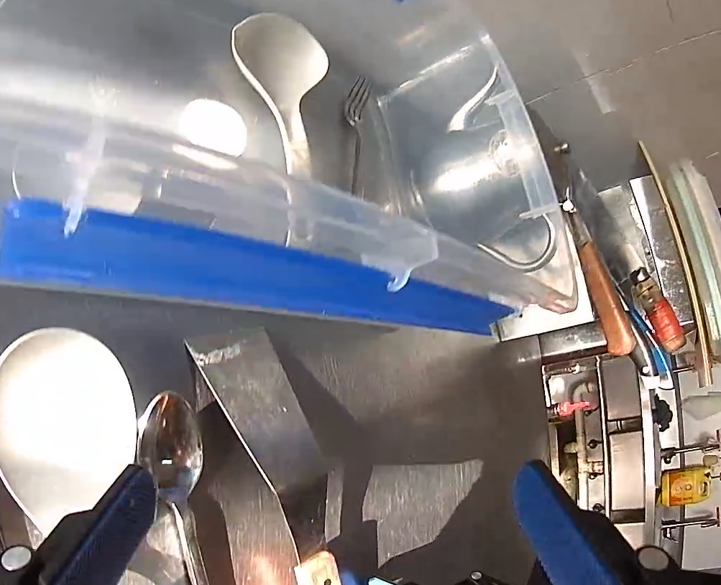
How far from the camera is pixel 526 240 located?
33.2 centimetres

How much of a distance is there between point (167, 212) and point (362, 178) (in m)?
0.314

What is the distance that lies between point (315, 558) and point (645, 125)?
63.2 cm

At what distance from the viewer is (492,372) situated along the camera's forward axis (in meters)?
0.476

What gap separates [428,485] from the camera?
1.106 ft

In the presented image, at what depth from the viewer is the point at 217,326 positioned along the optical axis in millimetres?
238

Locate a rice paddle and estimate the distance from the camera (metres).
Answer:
(58, 412), 0.151 metres

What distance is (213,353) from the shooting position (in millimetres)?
231

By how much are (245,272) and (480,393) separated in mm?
370

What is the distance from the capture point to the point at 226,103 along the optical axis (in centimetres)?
29.3

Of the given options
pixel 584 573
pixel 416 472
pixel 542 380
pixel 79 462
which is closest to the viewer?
pixel 584 573

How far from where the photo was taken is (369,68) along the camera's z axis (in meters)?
0.419

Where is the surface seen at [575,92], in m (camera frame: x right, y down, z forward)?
(0.256, -0.246, 0.448)

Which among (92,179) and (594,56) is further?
(594,56)

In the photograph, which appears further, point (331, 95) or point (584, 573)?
point (331, 95)

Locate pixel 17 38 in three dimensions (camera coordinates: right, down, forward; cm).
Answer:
(-20.2, -16.8, 17.7)

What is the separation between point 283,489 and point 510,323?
353mm

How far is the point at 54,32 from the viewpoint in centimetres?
19.7
